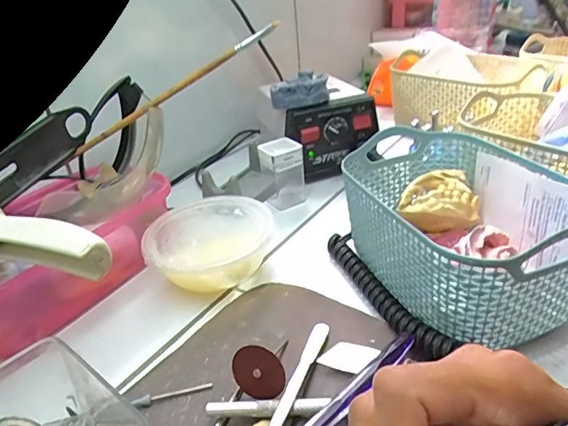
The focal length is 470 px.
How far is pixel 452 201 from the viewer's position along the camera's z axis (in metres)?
0.348

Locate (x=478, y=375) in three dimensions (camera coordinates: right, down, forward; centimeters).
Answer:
(6.4, 5.4, 15.3)

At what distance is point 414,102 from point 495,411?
0.465 m

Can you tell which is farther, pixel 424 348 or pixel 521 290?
pixel 424 348

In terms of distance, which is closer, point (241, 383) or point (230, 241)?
point (241, 383)

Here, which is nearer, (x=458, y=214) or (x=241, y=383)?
(x=241, y=383)

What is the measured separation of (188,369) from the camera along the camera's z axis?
299 millimetres

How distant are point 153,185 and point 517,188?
0.289 metres

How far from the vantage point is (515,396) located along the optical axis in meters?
0.152

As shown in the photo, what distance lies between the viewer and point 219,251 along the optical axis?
34.8 centimetres

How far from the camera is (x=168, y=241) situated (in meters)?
0.368

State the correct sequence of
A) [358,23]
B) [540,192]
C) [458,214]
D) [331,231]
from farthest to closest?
1. [358,23]
2. [331,231]
3. [458,214]
4. [540,192]

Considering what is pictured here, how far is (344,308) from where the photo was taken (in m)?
0.333

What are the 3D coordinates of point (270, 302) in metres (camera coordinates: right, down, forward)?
(-0.010, 0.067, 0.348)

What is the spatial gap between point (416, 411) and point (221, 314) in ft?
0.718

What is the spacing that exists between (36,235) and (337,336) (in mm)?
198

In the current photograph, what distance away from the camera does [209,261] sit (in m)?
0.332

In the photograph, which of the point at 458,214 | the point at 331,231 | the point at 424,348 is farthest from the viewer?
the point at 331,231

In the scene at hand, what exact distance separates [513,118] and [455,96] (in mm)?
72

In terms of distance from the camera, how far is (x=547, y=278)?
25.6 cm

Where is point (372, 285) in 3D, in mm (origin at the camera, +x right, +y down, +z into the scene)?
(64, 53, 337)

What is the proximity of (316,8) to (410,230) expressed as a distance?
0.669m

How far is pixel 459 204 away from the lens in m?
0.349
